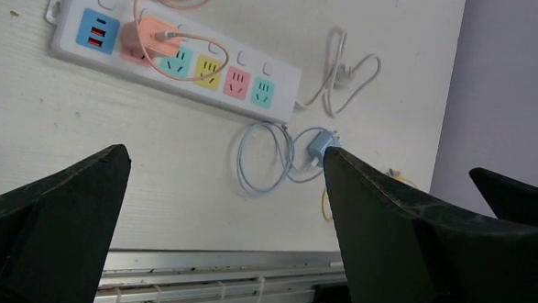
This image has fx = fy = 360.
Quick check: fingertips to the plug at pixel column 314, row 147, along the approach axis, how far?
About 226 millimetres along the axis.
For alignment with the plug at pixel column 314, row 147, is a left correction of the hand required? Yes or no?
No.
